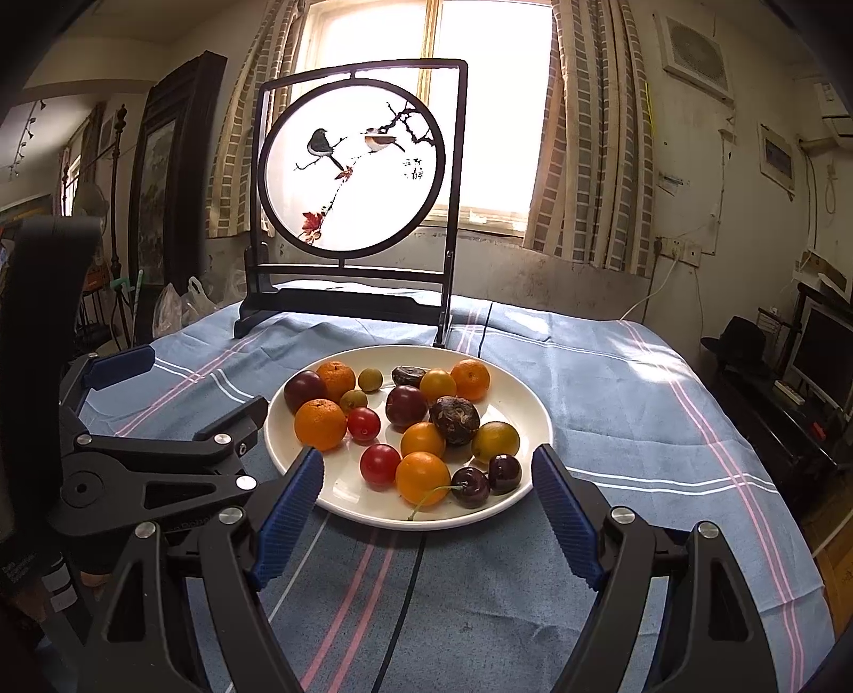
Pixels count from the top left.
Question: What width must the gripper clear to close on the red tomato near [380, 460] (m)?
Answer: 0.027

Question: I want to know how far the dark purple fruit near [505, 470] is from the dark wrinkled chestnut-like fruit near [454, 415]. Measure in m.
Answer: 0.057

